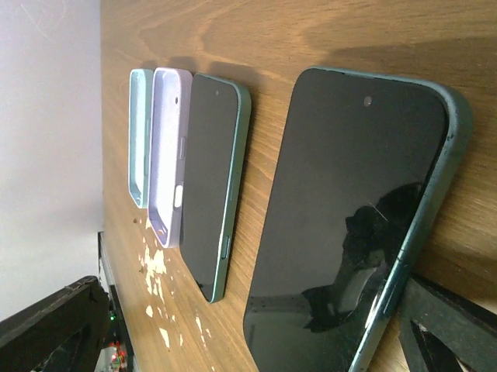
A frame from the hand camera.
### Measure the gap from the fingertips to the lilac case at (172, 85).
211 mm

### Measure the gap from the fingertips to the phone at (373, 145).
60 mm

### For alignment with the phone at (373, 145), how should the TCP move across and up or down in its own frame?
38 mm right and 42 mm up

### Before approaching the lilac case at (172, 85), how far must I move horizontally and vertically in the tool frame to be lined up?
66 mm left and 36 mm up

